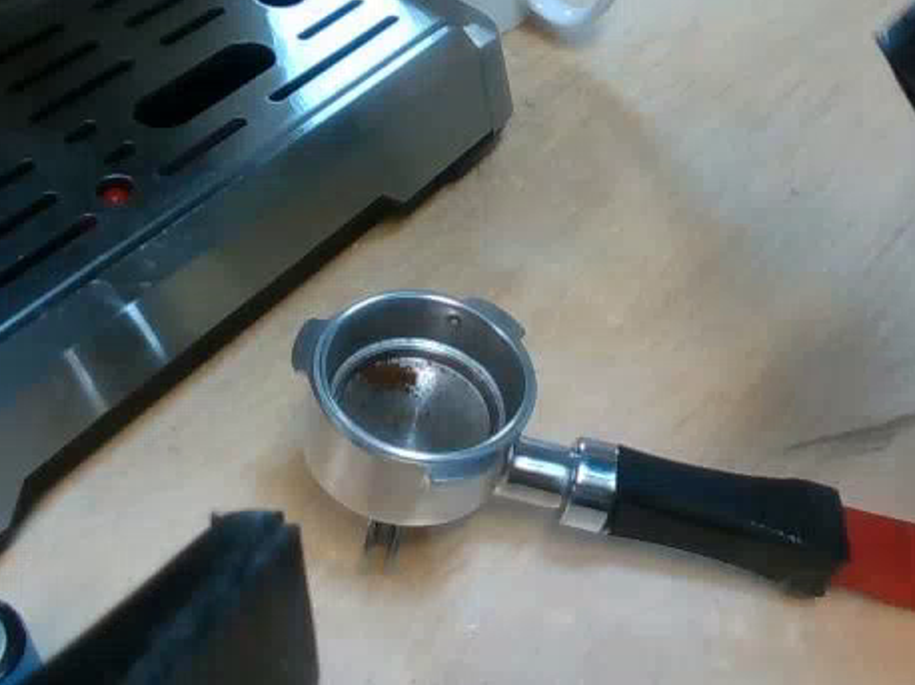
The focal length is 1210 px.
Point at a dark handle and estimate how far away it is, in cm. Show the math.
Position in the image: (778, 528)
Edges: (613, 502), (845, 544)
Apparent span = √((845 - 613)² + (544 - 502)²) = 236 px
Physical span ≈ 6.9 cm
Depth = focal length × physical span / apparent span = 1210 × 6.9 / 236 = 35.4 cm
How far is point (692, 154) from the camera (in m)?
0.502
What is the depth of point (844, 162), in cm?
51.2
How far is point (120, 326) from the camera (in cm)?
33.6
